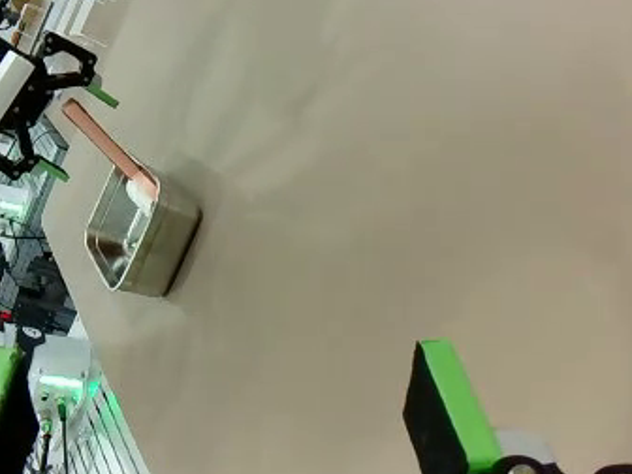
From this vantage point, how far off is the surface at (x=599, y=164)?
34 cm.

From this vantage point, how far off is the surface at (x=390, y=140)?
49 cm.

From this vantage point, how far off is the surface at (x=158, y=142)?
86 cm.

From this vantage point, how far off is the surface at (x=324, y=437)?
45 cm.

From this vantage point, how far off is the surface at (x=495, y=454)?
10 cm.

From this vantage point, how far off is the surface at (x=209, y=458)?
54 cm.

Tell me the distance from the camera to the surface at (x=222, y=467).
52 cm.

